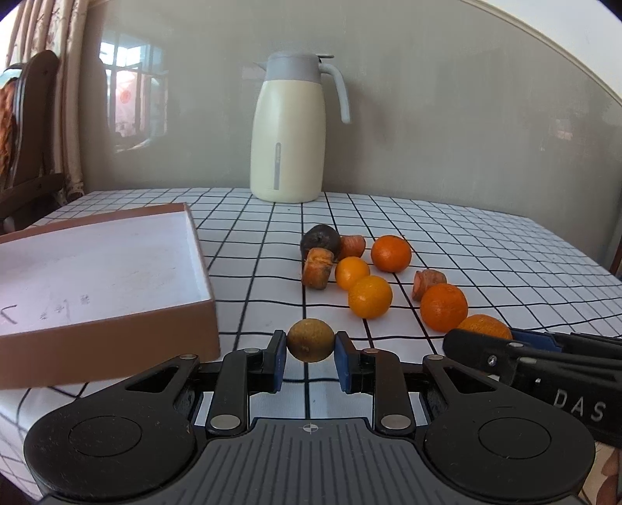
**Where along the depth axis is the dark round fruit seen at (319, 239), counting from the camera?**
29.4 centimetres

**Is the checked tablecloth seen at (505, 253) nearer to the camera than the small brownish-green fruit seen at (310, 340), or the other way round?**
the small brownish-green fruit

**quick q: the cream thermos jug seen at (289, 129) under 20 centimetres from the cam? (yes/no)**
no

**Kindly provide the distance between the checked tablecloth seen at (505, 253) and the point at (226, 185).**
56.4 centimetres

**Am I right that the point at (335, 402) is closer to the camera than the point at (170, 115), or not? (yes/no)**
yes

